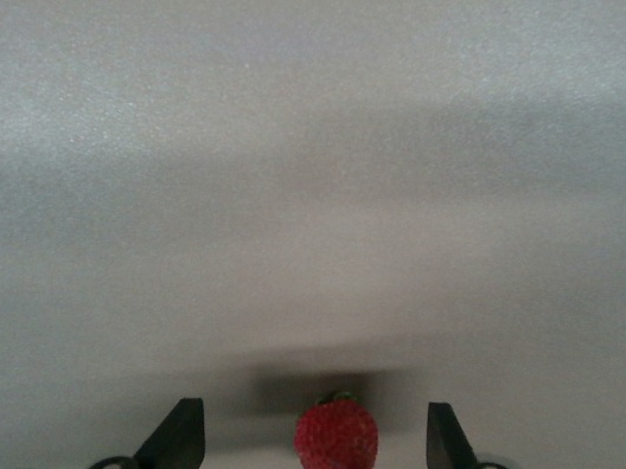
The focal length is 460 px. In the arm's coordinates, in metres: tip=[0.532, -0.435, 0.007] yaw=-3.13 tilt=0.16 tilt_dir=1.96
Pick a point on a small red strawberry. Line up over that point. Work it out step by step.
Small red strawberry: at (336, 432)
Going straight down, the gripper lands at: (315, 434)
Gap right in the picture ≈ 0.007 m
Gap up in the picture ≈ 0.007 m
Picture right, in the arm's axes = (cos(yaw), sin(yaw)) = (cos(-3.13), sin(-3.13)) = (-1.000, -0.012)
Picture up, in the arm's axes = (-sin(yaw), cos(yaw)) = (0.012, -1.000)
Move = gap right × picture right + gap up × picture up = 0.007 × (-1.000, -0.012) + 0.007 × (0.012, -1.000) = (-0.007, -0.007) m
Goal = tip + move = (0.532, -0.435) + (-0.007, -0.007) = (0.525, -0.442) m
Distance to move = √((-0.007)² + (-0.007)²) = 0.010 m
Lined up already (within 0.02 m)? 0.010 < 0.02, so yes
